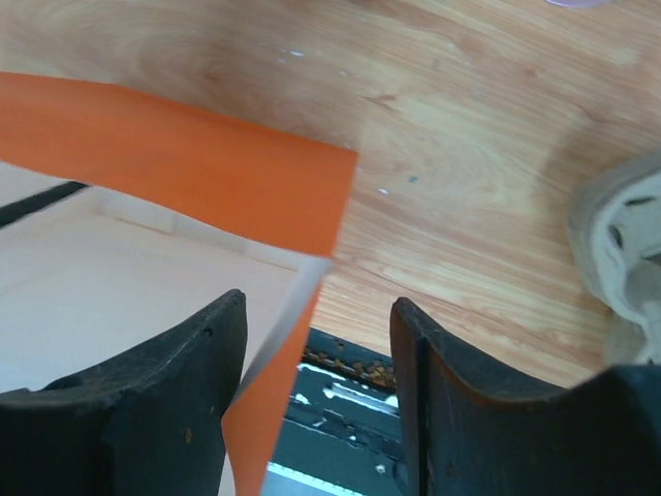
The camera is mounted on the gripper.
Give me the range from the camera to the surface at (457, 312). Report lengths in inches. 15.2in
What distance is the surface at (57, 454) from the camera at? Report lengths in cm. 5.3cm
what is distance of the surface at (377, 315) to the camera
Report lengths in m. 0.393m
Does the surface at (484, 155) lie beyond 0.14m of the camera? Yes
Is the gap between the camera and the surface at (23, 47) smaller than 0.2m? No
